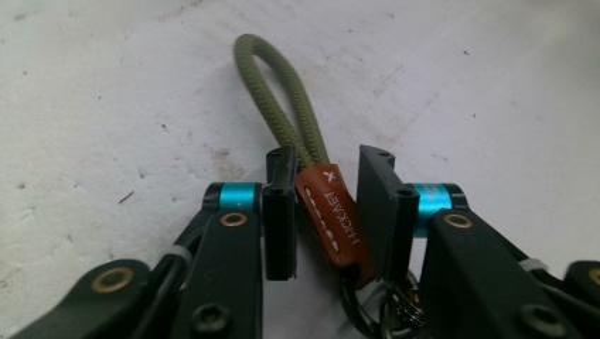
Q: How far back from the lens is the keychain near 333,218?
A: 9.0 centimeters.
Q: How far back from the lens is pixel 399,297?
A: 8.7 centimeters.
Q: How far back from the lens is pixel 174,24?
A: 14.6 centimeters.
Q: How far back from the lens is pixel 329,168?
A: 9.8 centimeters.
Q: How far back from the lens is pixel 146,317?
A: 5.4 centimeters.
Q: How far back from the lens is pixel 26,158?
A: 10.5 centimeters.
